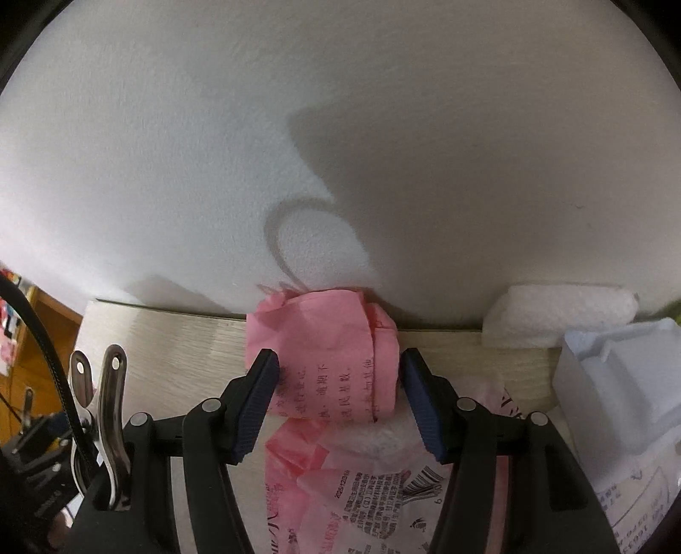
Locate the crumpled pink paper wad with one point. Not visible? Then just say can't see it. x=328, y=358
